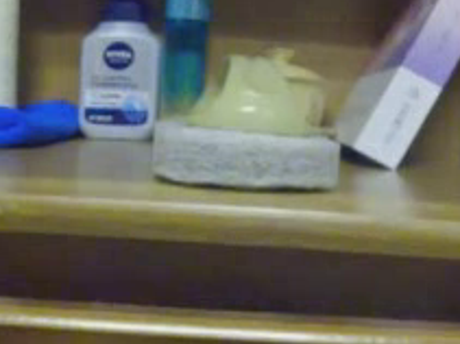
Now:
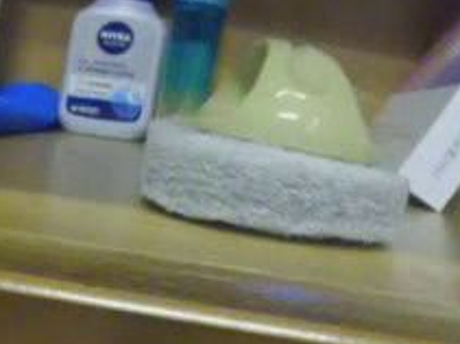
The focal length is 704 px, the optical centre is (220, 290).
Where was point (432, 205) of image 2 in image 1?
[386, 164]
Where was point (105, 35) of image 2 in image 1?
[110, 54]
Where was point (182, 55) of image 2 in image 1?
[176, 65]
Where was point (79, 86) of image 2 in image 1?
[93, 98]
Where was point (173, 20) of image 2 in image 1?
[165, 36]
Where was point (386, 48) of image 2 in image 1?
[349, 40]
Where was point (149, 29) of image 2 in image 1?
[146, 45]
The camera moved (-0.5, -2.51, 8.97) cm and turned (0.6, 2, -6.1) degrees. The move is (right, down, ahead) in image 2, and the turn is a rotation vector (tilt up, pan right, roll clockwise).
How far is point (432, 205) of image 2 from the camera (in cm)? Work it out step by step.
Same point in image 1: (386, 164)
Lens distortion: too large to triangulate
Depth by eye ≈ 32.0 cm
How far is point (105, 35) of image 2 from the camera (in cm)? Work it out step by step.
Same point in image 1: (110, 54)
Lens distortion: too large to triangulate
Depth by eye ≈ 42.2 cm
